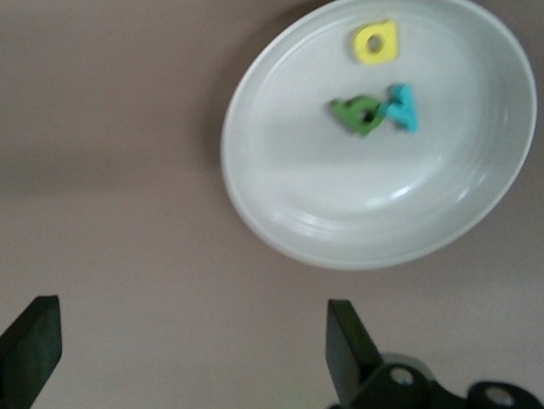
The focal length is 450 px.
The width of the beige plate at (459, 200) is 20.1 cm.
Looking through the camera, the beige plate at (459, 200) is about 32.4 cm away.
